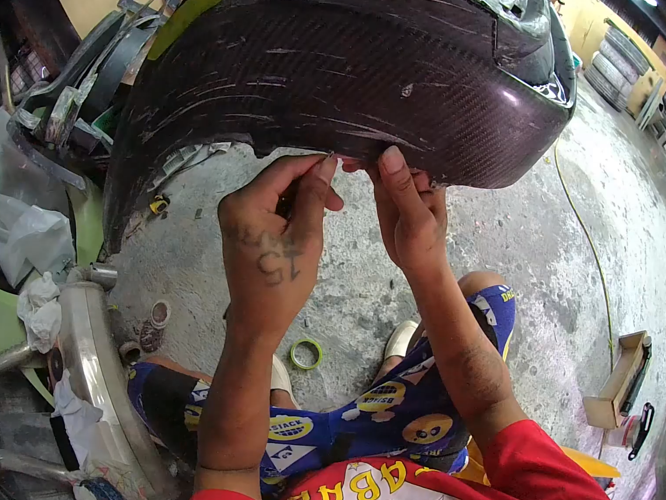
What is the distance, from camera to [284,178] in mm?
171

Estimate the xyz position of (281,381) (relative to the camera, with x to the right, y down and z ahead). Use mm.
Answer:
(-147, 375, 693)

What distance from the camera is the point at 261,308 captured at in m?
0.16

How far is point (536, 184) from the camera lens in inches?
38.76

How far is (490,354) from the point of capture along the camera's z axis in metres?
0.26

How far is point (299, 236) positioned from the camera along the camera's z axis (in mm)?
168

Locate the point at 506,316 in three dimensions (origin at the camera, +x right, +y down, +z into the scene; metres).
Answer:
(0.248, 0.092, 0.318)

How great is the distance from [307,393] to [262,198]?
734mm

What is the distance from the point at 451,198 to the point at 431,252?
0.84 metres

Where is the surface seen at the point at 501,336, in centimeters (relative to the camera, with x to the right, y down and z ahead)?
(24.1, 12.2, 31.4)

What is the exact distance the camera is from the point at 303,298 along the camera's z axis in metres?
0.17

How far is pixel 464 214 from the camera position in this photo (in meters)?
0.92

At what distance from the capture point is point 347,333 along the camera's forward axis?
31.06 inches

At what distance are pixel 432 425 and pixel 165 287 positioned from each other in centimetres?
97.8

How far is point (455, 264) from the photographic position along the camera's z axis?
0.86m

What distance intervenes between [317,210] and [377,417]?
1.115 ft
